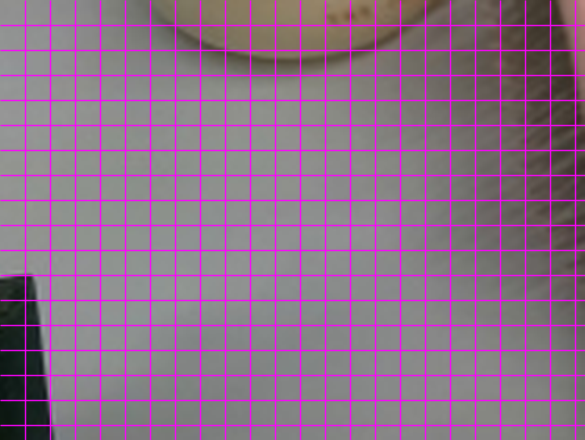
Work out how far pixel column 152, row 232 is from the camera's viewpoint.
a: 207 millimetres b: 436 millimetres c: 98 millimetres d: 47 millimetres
a

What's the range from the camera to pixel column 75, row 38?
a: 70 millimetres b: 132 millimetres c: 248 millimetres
c

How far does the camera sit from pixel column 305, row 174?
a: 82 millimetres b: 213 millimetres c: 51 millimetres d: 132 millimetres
b

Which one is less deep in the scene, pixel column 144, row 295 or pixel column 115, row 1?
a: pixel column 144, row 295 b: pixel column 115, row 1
a

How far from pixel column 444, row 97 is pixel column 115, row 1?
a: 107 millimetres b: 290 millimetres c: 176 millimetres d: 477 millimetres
a

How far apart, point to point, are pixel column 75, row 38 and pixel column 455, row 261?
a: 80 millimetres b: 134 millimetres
b

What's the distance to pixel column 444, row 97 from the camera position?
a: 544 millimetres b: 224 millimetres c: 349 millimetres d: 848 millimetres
b

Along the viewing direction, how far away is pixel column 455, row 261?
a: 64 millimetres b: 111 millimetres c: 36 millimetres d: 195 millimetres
d

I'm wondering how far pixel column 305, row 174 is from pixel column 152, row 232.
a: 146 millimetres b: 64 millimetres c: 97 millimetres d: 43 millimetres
d

